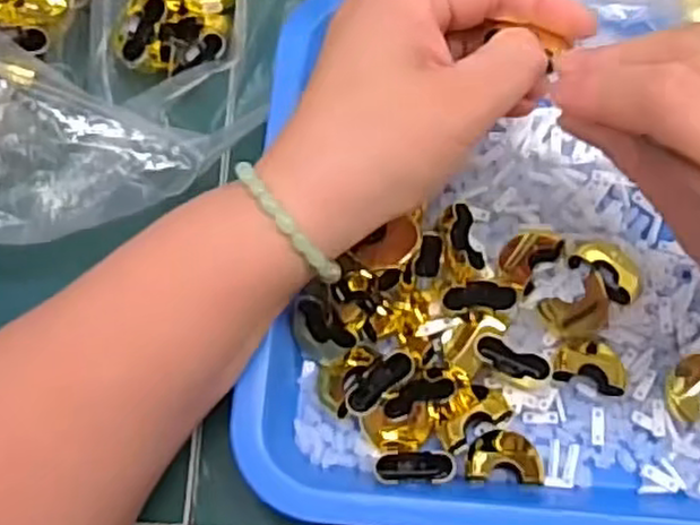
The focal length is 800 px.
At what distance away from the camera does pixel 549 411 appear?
31.6 cm

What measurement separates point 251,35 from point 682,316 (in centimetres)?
22.1

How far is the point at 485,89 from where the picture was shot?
10.55 inches

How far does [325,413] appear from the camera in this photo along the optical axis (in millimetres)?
320

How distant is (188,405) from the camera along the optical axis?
0.918 feet

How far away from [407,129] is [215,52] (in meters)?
0.133

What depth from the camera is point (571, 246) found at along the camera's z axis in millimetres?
325

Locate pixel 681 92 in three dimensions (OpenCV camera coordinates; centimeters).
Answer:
(8.8, -4.5, 21.1)

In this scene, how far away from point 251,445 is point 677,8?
0.769 feet

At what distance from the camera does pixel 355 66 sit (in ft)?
0.861

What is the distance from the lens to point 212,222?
271 mm

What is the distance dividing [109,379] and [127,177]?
3.97 inches

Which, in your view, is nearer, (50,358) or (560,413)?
(50,358)

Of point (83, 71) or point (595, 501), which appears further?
point (83, 71)

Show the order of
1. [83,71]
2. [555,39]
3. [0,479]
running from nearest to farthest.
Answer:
[0,479]
[555,39]
[83,71]

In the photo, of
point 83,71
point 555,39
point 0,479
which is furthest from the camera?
point 83,71

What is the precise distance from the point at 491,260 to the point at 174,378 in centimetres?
13.5

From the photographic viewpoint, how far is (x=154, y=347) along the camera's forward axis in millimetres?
265

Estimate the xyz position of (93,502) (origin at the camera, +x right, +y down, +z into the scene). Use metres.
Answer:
(-0.084, 0.079, 0.266)

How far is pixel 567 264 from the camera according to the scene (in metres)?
0.324

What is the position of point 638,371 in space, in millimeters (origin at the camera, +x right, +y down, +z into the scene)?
(115, 43, 315)

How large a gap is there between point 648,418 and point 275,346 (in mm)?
148

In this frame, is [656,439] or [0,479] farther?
[656,439]
